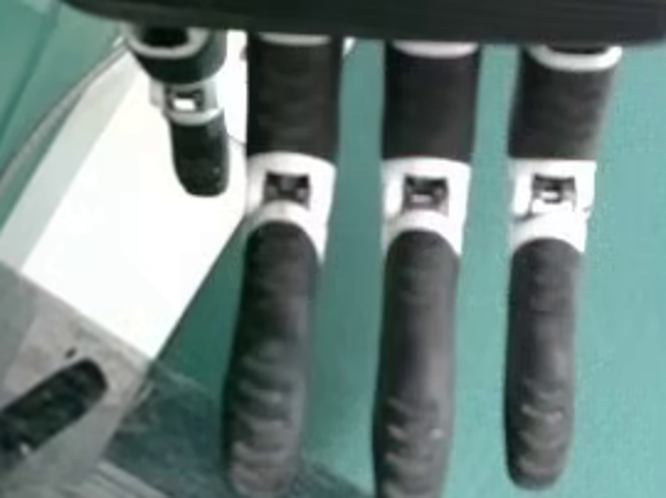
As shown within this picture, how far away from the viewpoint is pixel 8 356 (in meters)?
0.140

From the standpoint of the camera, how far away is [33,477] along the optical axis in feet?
0.379

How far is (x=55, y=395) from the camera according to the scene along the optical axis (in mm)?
138

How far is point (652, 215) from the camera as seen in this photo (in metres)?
0.576

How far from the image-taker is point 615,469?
54.8cm

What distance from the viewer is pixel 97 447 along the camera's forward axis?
0.433 feet

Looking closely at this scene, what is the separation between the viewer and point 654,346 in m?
0.563

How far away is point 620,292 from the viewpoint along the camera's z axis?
56.4cm

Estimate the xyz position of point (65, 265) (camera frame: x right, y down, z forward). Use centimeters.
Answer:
(-14.1, 0.8, 49.6)

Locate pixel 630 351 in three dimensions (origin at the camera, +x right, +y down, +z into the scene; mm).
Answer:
(178, 62, 560)

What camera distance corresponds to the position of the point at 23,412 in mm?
128
